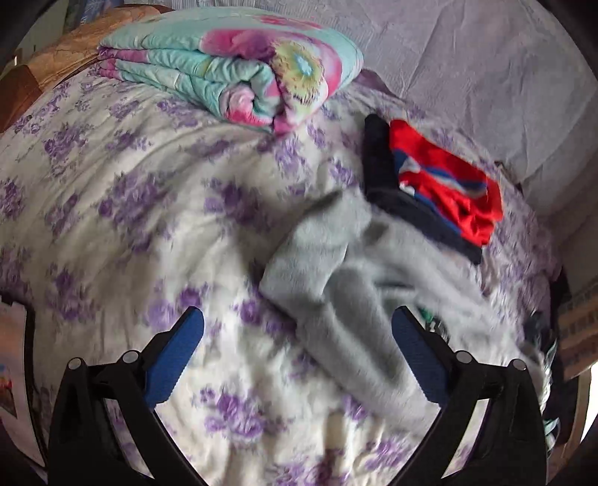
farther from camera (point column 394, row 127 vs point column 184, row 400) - Point column 394, row 127
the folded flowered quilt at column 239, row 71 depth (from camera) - 198 mm
